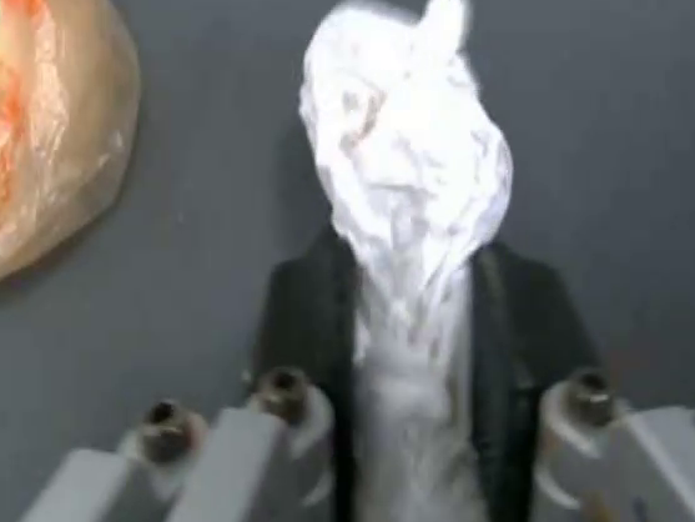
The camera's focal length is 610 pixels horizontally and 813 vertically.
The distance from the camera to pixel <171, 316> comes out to 12.8cm.
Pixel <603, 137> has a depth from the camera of 14.3cm.
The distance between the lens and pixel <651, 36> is 15.8cm.
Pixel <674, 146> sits 14.1cm from the camera.
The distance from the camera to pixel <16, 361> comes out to 12.5cm.
